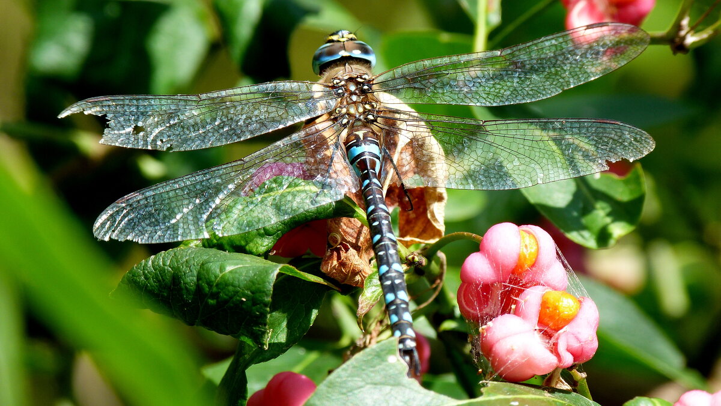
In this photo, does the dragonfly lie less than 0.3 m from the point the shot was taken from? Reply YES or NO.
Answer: YES
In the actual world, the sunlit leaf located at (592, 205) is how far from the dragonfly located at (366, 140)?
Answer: approximately 0.041 m
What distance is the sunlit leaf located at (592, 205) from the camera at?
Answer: approximately 0.170 m
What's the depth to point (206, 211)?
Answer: approximately 0.147 m
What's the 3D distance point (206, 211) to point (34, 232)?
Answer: approximately 0.069 m
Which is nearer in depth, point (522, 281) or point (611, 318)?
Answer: point (522, 281)
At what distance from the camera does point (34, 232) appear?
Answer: approximately 0.079 m
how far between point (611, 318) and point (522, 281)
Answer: approximately 0.076 m
